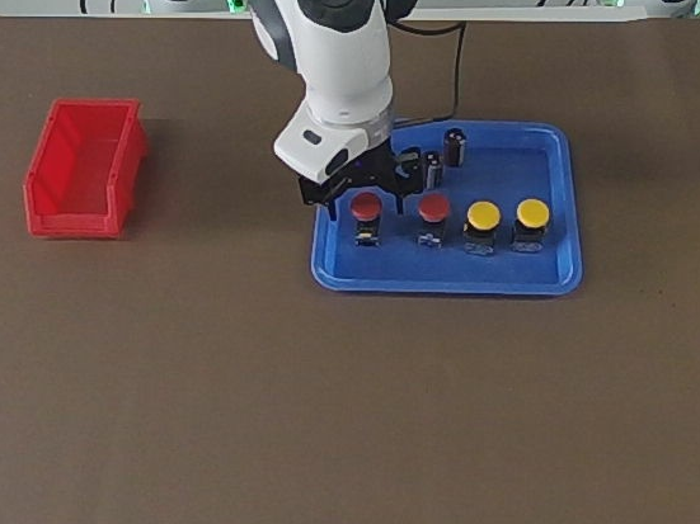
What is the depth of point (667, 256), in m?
1.002
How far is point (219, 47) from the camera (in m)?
1.205
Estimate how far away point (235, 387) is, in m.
0.893
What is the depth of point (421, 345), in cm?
92.5
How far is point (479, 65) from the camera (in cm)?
119.2
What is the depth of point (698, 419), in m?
0.880
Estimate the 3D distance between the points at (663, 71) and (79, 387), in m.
0.903
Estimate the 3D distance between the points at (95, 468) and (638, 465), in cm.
58.7
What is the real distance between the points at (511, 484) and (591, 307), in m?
0.237
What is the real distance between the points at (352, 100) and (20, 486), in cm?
54.6
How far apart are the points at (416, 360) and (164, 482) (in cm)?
30.1
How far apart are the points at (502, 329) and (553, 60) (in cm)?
46.0
